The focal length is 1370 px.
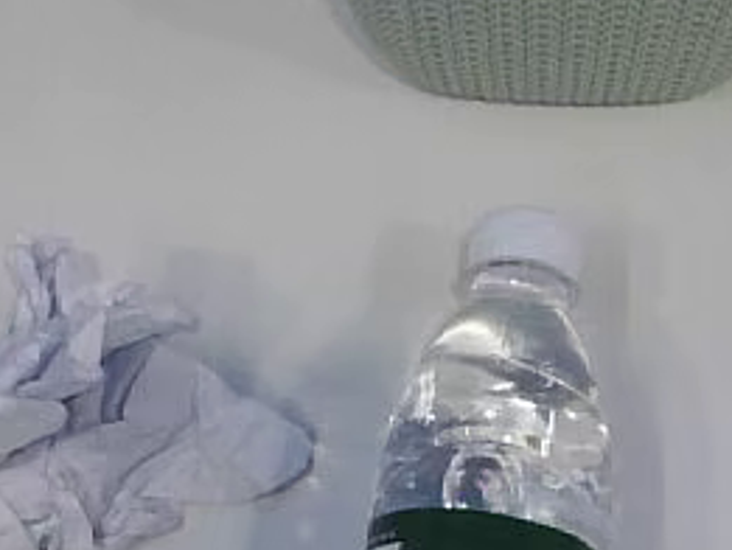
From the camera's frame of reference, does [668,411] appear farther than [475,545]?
Yes

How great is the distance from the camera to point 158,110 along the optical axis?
18.11 inches

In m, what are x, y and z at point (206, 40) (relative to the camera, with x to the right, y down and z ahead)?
(-0.054, -0.079, 0.472)

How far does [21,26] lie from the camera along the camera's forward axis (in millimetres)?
483

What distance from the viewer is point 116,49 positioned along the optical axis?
1.555 feet

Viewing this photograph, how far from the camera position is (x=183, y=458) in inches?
15.31

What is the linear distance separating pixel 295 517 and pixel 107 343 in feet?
0.24

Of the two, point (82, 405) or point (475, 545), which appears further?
point (82, 405)

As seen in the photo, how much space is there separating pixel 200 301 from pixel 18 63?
117 mm

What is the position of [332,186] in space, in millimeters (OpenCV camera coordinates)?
(-11, -28, 439)

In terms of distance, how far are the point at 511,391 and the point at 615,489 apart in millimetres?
59

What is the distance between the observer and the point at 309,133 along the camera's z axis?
0.45m

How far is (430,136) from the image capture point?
444mm

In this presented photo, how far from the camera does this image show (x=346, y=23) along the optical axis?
0.47m

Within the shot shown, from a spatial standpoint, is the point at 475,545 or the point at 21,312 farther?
the point at 21,312

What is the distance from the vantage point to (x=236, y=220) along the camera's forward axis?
1.433 feet

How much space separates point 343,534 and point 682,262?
0.13m

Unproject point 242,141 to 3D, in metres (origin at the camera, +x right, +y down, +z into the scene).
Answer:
(-0.040, -0.043, 0.451)

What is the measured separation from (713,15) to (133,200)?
0.19 m

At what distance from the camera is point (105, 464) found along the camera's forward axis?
0.38m
